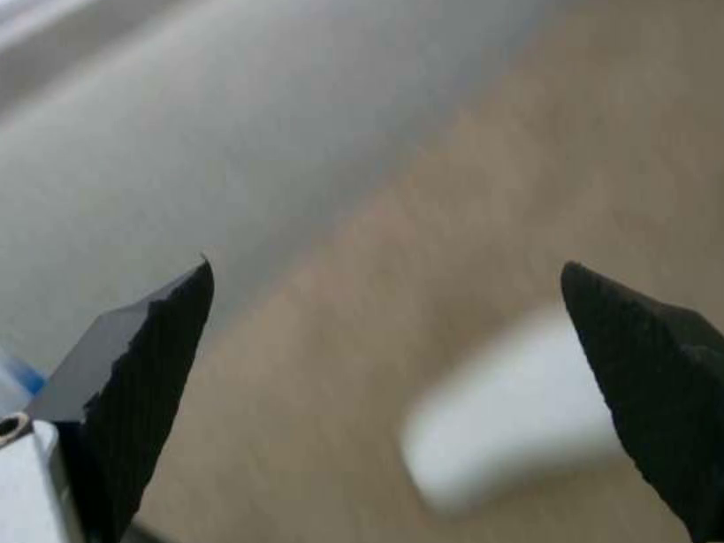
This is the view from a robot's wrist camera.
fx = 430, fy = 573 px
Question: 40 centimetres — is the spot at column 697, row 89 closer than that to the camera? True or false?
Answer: false

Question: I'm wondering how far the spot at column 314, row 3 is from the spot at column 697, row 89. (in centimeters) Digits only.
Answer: 132.2

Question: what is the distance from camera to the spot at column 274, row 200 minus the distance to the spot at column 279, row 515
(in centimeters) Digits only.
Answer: 42.0

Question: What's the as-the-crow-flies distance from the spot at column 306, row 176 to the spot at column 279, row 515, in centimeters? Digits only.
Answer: 56.6

